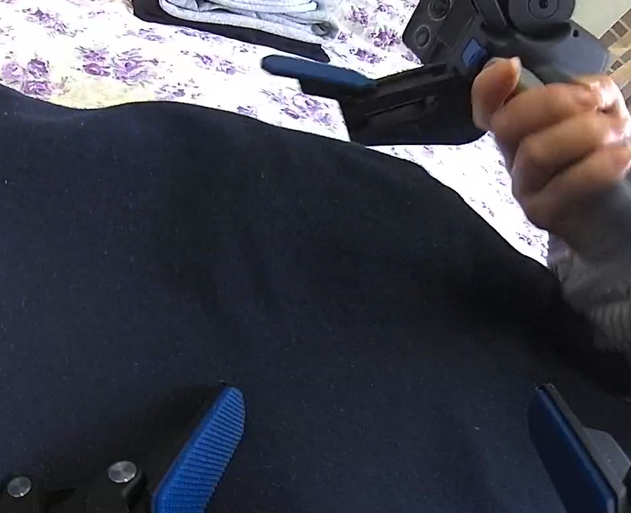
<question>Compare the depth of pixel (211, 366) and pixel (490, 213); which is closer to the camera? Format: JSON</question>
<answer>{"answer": "pixel (211, 366)"}</answer>
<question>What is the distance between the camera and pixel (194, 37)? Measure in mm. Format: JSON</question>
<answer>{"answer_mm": 356}</answer>
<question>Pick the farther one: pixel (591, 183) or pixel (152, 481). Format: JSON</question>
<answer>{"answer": "pixel (591, 183)"}</answer>
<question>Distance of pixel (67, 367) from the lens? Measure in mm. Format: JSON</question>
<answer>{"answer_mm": 98}</answer>
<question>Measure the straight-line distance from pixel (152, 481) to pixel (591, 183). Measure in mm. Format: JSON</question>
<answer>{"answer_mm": 193}</answer>
